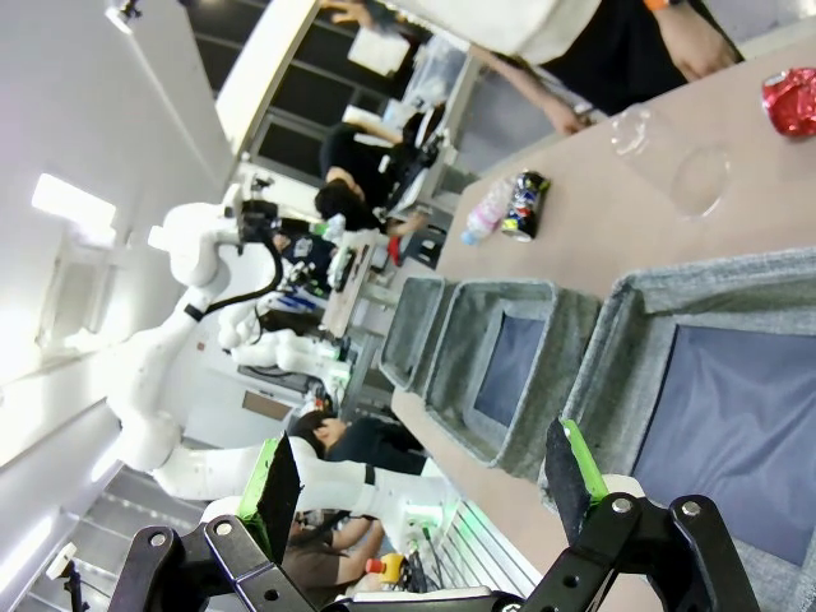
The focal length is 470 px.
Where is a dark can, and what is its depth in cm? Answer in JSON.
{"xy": [519, 223], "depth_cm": 71.6}
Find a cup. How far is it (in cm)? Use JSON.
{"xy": [690, 171], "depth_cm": 41.2}
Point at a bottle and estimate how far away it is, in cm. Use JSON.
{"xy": [488, 213], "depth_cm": 86.8}
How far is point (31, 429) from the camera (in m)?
2.15
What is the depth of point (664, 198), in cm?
45.5
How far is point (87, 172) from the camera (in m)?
2.26
